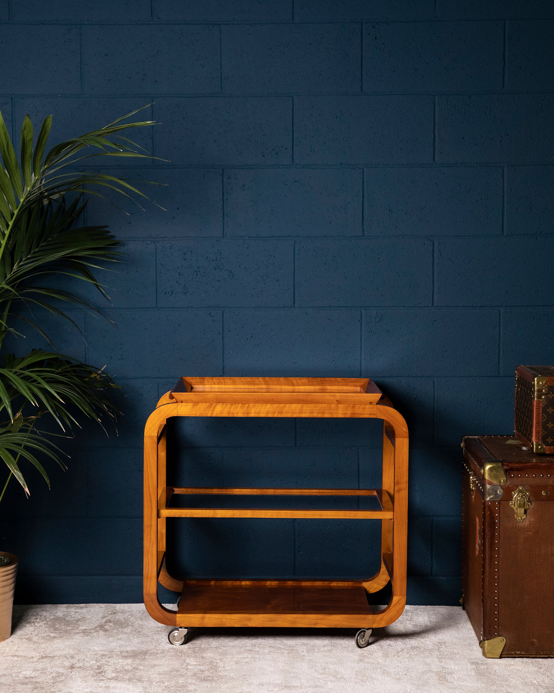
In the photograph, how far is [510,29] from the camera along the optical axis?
243 cm

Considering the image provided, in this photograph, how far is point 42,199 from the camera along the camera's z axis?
2246mm

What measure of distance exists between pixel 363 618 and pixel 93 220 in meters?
1.88

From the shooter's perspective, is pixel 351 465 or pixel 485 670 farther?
pixel 351 465

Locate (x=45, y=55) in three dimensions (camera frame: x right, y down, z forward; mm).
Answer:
(-944, -1182, 2461)

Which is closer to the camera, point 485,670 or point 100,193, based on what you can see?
point 485,670

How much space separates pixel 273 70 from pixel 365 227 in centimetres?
74

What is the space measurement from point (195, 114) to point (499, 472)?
71.6 inches

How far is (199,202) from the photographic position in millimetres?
2504

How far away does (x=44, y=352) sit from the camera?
7.15ft

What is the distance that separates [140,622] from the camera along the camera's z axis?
242 centimetres

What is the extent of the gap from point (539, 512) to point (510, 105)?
1590 millimetres

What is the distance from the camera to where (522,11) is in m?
2.43

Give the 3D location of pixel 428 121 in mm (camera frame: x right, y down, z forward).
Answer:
(619, -914, 2463)

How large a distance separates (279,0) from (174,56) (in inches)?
18.8

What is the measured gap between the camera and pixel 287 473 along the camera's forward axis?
2.58 meters

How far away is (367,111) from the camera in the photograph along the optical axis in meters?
2.46

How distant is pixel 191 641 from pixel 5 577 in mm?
734

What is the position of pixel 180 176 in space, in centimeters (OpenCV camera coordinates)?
(-40, -70, 250)

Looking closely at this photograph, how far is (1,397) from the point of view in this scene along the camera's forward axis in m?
2.00
